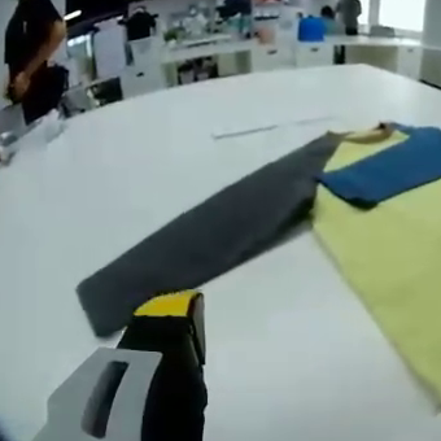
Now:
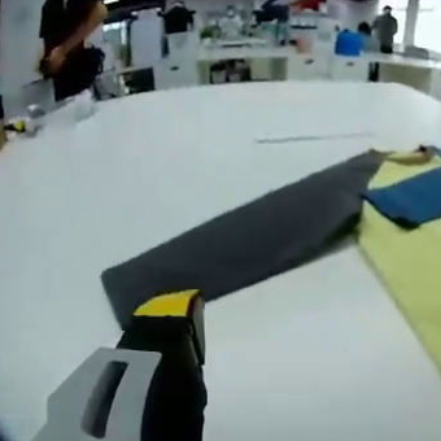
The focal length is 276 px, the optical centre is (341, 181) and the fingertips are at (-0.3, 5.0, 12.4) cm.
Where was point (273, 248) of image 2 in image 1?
[228, 242]
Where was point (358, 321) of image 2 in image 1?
[313, 307]
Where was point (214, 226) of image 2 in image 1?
[173, 227]
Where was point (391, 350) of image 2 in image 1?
[352, 338]
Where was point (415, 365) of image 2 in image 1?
[377, 351]
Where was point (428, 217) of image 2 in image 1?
[386, 194]
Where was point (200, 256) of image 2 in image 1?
[173, 255]
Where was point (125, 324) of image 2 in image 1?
[103, 332]
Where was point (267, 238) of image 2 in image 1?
[224, 232]
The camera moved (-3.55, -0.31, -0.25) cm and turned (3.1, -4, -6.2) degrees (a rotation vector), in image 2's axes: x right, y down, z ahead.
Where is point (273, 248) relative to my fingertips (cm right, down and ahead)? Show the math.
Same point in image 1: (228, 242)
Lens distortion: too large to triangulate
Depth by eye ≈ 28.1 cm
Right of the camera ≈ -7.2 cm
Down from the camera ≈ 7.2 cm
From the fingertips = (right, down, depth) − fingertips = (-7.2, 7.2, 28.1) − (-0.3, 5.0, 12.4) = (-6.9, 2.2, 15.7) cm
Between the fingers? no
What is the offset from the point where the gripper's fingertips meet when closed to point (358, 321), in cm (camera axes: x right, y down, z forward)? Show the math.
Same point in image 1: (313, 307)
Lens distortion: too large to triangulate
Depth by eye ≈ 21.5 cm
Right of the camera ≈ 1.5 cm
Down from the camera ≈ 12.0 cm
From the fingertips = (right, down, depth) − fingertips = (1.5, 12.0, 21.5) − (-0.3, 5.0, 12.4) = (1.8, 7.0, 9.1) cm
Between the fingers? no
